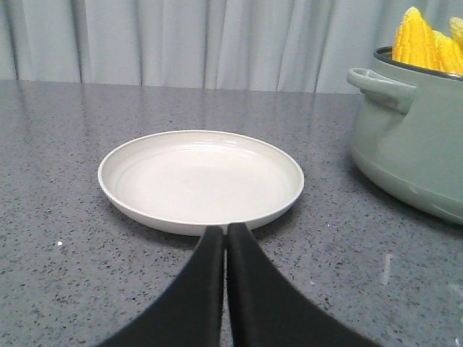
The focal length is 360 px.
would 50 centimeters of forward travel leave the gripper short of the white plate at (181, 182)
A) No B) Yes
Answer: A) No
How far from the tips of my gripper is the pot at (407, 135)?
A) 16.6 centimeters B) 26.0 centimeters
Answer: B) 26.0 centimeters
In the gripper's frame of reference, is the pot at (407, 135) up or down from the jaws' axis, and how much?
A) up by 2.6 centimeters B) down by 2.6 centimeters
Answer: B) down by 2.6 centimeters
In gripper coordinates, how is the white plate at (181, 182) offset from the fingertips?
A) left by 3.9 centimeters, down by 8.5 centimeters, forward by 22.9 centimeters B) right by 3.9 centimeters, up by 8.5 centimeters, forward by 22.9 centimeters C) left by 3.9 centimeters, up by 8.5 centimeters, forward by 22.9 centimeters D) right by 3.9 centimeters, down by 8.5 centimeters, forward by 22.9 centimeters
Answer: A) left by 3.9 centimeters, down by 8.5 centimeters, forward by 22.9 centimeters
